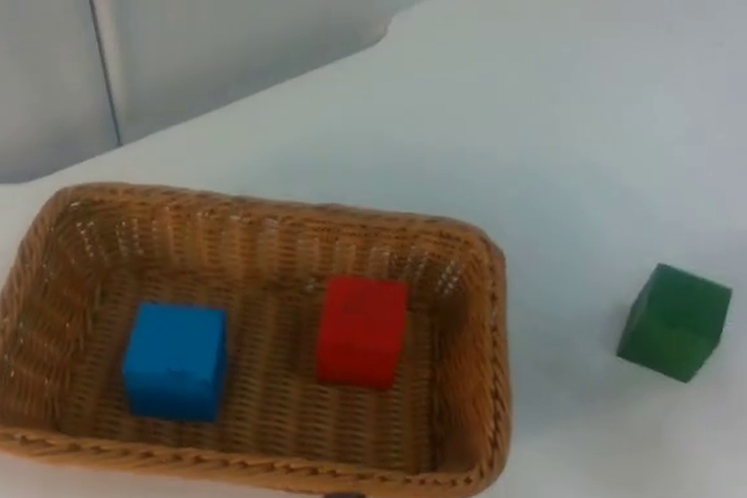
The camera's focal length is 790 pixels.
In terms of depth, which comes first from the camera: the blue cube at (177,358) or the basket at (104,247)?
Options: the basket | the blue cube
the blue cube
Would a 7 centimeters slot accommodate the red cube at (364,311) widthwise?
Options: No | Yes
Yes
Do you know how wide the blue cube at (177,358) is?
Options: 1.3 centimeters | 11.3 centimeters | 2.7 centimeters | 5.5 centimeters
5.5 centimeters
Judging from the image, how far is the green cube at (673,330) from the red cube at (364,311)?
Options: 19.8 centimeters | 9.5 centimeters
19.8 centimeters
